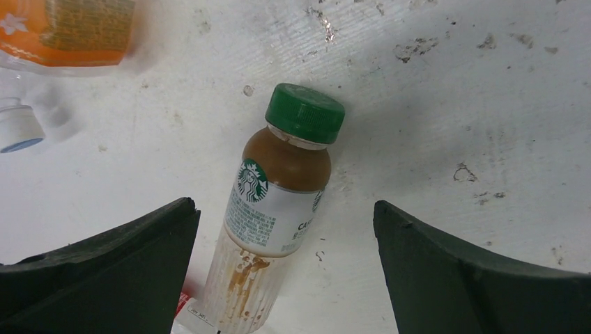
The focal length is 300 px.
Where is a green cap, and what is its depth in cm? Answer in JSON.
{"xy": [304, 113], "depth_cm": 14.5}
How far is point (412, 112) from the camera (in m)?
0.174
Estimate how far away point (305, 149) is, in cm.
15.5
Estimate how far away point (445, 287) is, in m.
0.078
